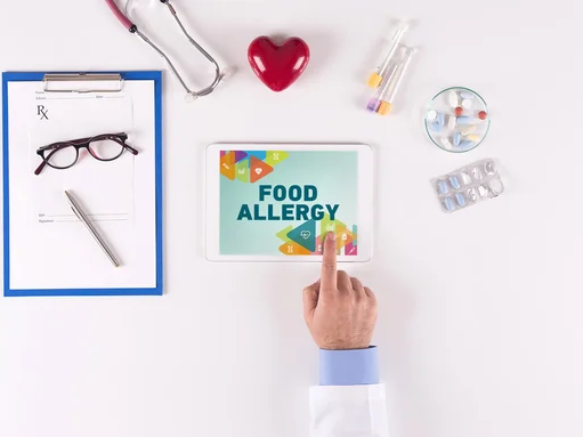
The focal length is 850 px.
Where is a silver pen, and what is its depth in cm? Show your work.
Pixel: (90, 228)
Opposite edges: (65, 191), (118, 267)
Span in the image = √((118 - 65)² + (267 - 191)²) = 93 px
True span ≈ 13.2 cm
Depth = focal length × true span / span in the image = 850 × 13.2 / 93 = 120.6 cm
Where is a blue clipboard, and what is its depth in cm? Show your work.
Pixel: (158, 192)
Opposite edges: (78, 294), (94, 73)
Span in the image = √((94 - 78)² + (294 - 73)²) = 222 px
True span ≈ 31.6 cm
Depth = focal length × true span / span in the image = 850 × 31.6 / 222 = 121.0 cm
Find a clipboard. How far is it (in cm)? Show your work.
Pixel: (126, 179)
Opposite edges: (82, 74), (82, 296)
Span in the image = 296 - 74 = 222 px
True span ≈ 31.7 cm
Depth = focal length × true span / span in the image = 850 × 31.7 / 222 = 121.4 cm
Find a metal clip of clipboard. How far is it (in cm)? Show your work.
Pixel: (82, 80)
Opposite edges: (43, 83), (123, 82)
Span in the image = √((123 - 43)² + (83 - 82)²) = 80 px
True span ≈ 11.3 cm
Depth = focal length × true span / span in the image = 850 × 11.3 / 80 = 120.1 cm
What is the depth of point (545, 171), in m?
1.23
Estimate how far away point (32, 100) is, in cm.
120.9
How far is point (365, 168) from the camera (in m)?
1.22
